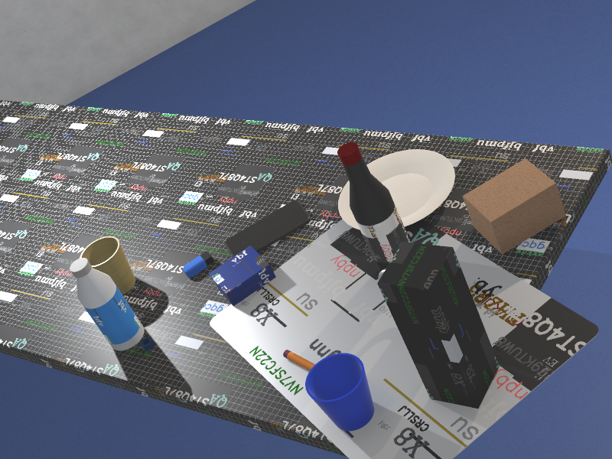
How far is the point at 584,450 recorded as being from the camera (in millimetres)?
2188

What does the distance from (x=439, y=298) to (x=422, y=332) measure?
64mm

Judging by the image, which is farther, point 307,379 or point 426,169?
point 426,169

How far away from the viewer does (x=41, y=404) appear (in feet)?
9.47

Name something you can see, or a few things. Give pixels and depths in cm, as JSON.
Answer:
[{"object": "nut", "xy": [147, 343], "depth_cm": 176.5}]

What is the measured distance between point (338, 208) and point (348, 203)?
1.9 centimetres

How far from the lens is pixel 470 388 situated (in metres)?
1.41

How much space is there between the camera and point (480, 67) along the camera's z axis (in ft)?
10.78

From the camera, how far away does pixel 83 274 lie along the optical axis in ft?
5.55

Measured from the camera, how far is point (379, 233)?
5.250ft

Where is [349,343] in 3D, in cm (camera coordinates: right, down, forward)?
(6.2, 16.2, 160.0)

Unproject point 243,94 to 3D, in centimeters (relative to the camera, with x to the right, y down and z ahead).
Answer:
(-20.2, -43.8, 366.8)

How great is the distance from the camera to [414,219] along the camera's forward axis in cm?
172.6

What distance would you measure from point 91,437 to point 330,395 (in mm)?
1373

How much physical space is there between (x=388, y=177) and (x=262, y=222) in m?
0.22

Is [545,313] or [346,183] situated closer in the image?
[545,313]

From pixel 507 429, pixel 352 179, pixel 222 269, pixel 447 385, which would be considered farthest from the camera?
pixel 507 429

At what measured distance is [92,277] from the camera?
5.587ft
